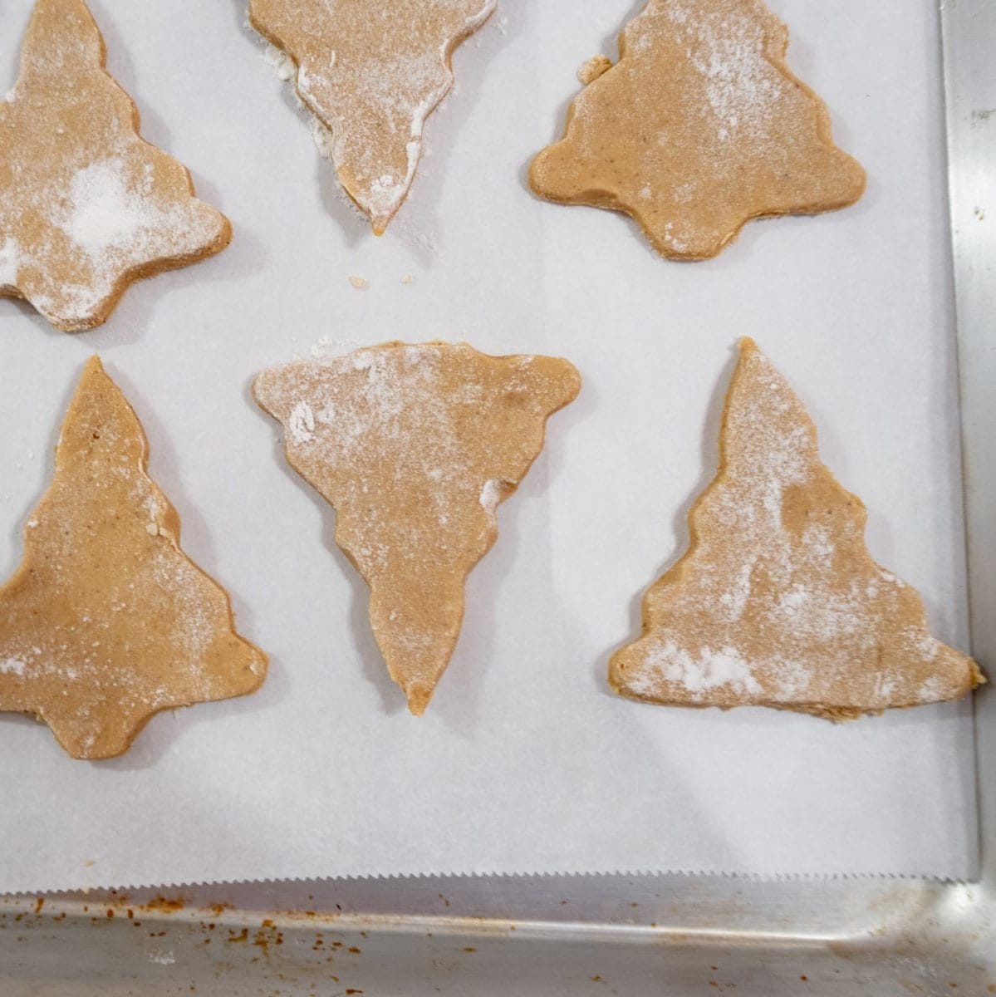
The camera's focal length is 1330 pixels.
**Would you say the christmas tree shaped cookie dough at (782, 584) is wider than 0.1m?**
no

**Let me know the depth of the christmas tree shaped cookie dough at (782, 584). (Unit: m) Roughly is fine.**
I'd say 0.29m.

